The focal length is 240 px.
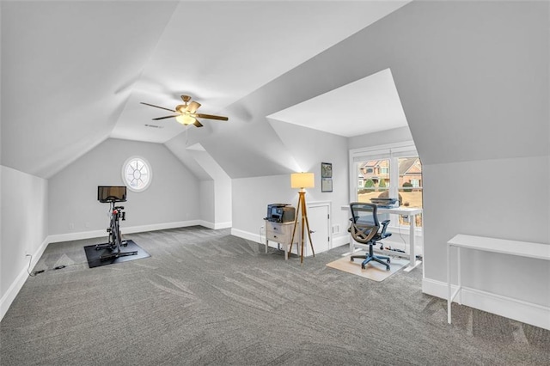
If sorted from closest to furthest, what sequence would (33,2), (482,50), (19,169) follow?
(33,2), (482,50), (19,169)

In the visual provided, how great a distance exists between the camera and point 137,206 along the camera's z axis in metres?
7.30

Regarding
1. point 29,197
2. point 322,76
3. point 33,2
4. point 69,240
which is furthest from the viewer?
point 69,240

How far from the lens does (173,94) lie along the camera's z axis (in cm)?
359

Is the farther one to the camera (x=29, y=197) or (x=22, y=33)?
(x=29, y=197)

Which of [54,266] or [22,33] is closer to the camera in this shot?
[22,33]

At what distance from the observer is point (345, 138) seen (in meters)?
5.61

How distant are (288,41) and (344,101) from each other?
1.39 meters

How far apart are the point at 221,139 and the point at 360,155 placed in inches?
125

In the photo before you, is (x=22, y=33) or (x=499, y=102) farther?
(x=499, y=102)

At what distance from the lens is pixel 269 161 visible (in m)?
5.10

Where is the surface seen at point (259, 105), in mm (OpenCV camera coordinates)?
(-251, -1228, 3803)

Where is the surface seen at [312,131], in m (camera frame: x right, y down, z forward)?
(0.74, -1.03, 4.77)

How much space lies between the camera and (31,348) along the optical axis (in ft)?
6.75

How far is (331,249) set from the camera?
5043 mm

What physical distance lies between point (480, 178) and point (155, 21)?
3496mm

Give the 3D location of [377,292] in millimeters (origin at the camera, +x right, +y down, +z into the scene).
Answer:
(1289, 1375, 3021)

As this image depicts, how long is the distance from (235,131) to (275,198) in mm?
1689

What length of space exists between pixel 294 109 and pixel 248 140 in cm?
149

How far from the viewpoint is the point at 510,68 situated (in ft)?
6.38

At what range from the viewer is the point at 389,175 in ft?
16.6

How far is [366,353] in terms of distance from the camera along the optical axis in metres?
1.96

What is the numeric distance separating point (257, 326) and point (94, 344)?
4.68 feet
